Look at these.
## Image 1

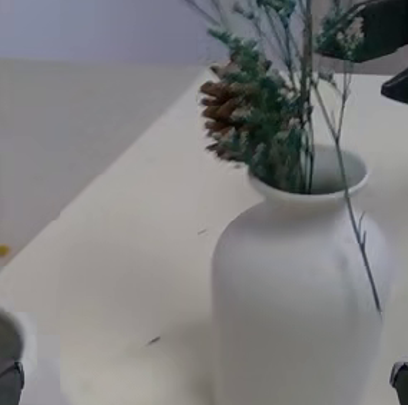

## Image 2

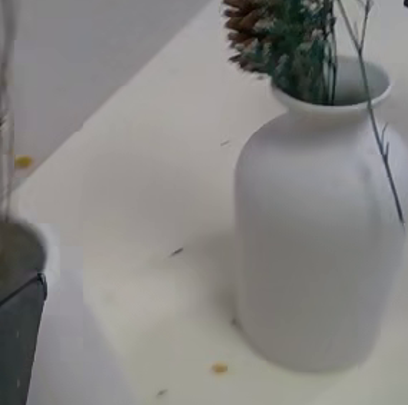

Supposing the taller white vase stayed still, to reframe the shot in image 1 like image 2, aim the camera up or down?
down

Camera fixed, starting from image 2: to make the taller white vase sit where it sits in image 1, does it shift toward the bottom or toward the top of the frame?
toward the bottom

